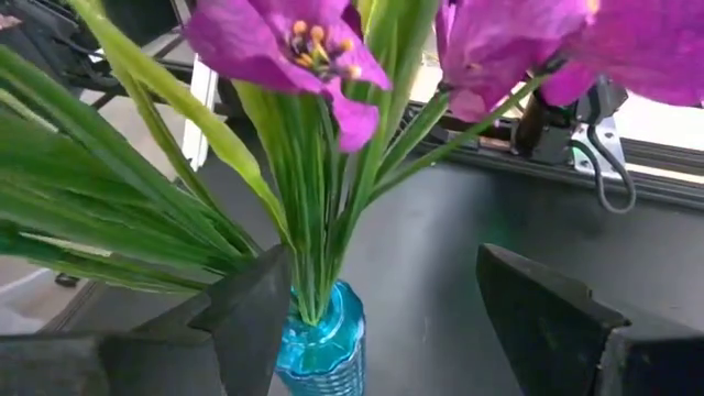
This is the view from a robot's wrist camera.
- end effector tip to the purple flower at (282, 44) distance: 6.7cm
